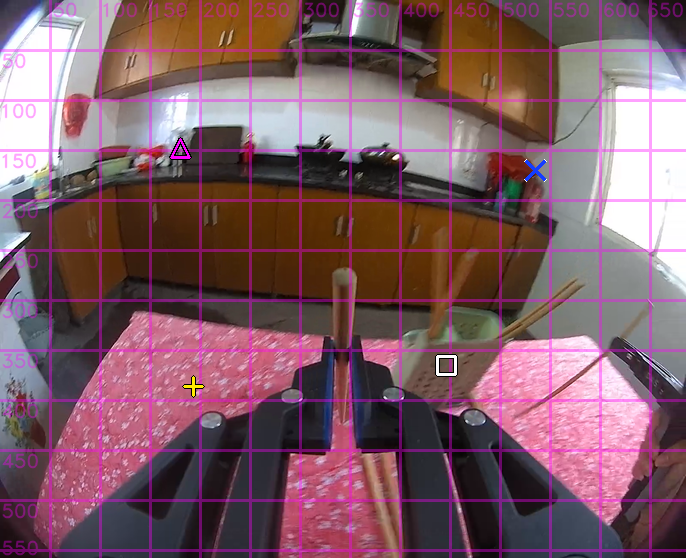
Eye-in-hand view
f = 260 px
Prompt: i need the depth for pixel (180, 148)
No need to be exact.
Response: ~149cm

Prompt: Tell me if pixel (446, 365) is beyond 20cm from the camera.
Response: yes

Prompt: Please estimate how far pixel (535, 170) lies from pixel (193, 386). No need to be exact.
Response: ~243cm

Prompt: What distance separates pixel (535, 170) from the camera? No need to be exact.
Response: ~158cm

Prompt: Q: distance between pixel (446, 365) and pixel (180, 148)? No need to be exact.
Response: ~207cm

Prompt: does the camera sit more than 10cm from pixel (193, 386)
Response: yes

